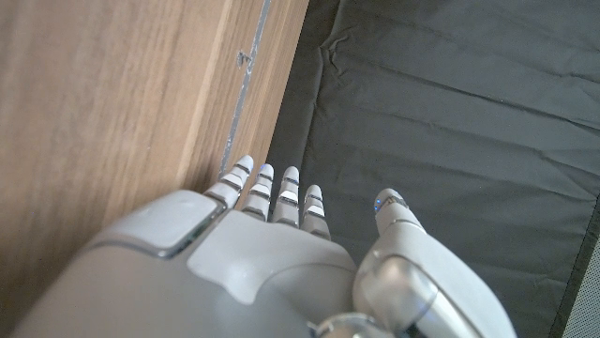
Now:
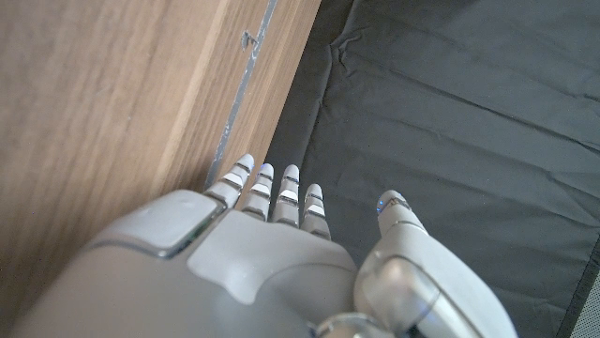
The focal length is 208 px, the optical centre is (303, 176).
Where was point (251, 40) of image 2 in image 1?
[246, 58]
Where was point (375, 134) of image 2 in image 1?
[370, 130]
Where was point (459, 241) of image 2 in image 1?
[459, 226]
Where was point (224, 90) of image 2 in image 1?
[224, 107]
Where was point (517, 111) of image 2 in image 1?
[506, 95]
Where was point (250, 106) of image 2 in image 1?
[248, 117]
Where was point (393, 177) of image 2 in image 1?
[390, 170]
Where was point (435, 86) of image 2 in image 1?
[425, 78]
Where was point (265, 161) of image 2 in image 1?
[265, 163]
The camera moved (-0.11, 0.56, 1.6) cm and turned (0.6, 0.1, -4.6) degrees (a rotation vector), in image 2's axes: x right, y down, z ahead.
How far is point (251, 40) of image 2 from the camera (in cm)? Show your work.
Same point in image 1: (246, 58)
Lens distortion: small, but non-square pixels can throw off triangulation
Depth ≈ 19.9 cm
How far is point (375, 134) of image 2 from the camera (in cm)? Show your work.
Same point in image 1: (370, 130)
Lens distortion: small
With the camera's turn undone = (370, 130) rotated by (-0.6, -0.1, 4.6) degrees = (373, 138)
Disparity in y = 138 − 134 = 4 px, too small to triangulate
Depth ≈ 47.8 cm
